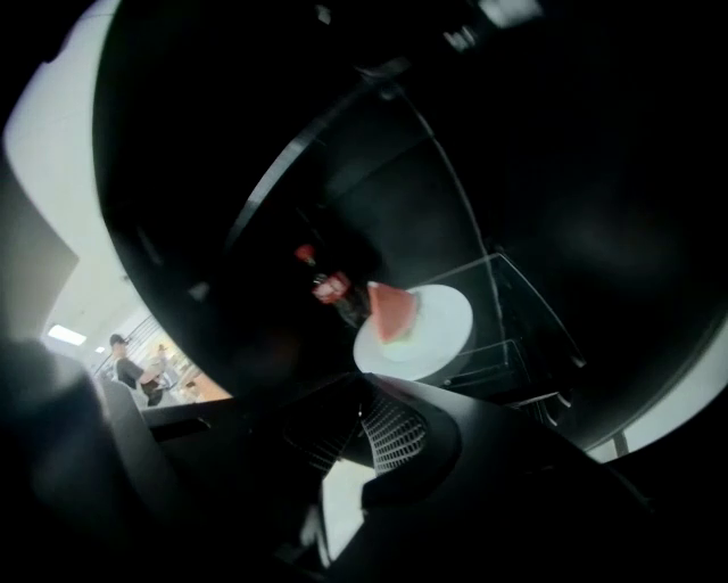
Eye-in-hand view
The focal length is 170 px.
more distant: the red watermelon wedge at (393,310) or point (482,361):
point (482,361)
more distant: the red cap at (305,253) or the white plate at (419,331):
the red cap
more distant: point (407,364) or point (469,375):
point (469,375)
